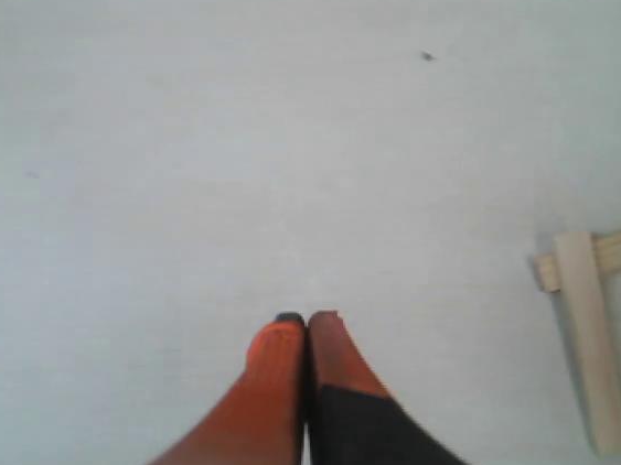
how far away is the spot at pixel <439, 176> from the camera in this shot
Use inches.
Roughly 11.5 in
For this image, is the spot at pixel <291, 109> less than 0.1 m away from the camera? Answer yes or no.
No
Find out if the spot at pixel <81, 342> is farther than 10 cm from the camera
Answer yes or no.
Yes
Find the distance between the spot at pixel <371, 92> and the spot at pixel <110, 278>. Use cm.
Roughly 16.7 cm
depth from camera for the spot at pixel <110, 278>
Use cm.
Roughly 27.3 cm
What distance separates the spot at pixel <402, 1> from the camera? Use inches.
Roughly 11.8 in
